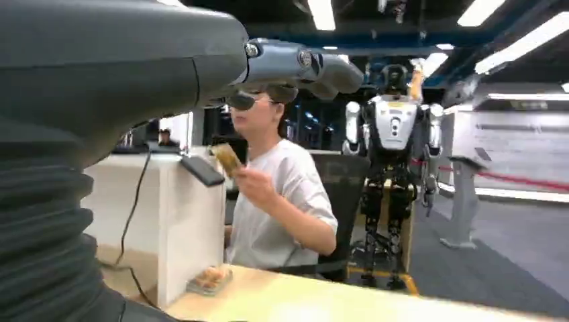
The picture puts pixel (260, 264) at a depth of 73 cm.
